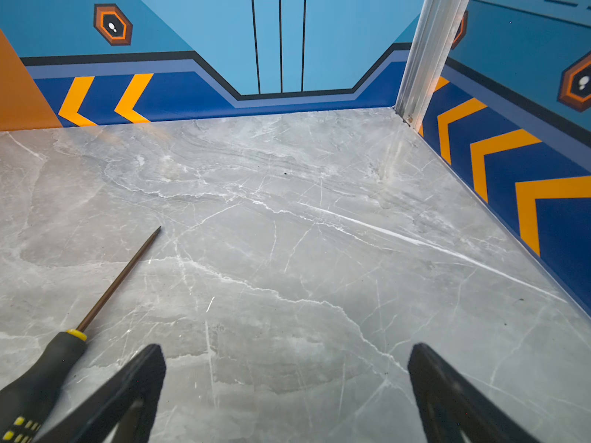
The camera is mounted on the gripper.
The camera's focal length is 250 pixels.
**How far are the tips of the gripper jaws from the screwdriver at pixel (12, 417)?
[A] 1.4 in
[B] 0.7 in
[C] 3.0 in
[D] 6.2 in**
D

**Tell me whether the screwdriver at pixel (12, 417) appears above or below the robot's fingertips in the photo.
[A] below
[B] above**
A

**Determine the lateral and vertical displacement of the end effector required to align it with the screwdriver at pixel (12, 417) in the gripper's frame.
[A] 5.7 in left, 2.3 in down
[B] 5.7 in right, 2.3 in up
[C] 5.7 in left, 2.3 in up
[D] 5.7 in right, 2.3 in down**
A

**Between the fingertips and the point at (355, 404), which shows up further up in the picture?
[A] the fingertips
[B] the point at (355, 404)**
A

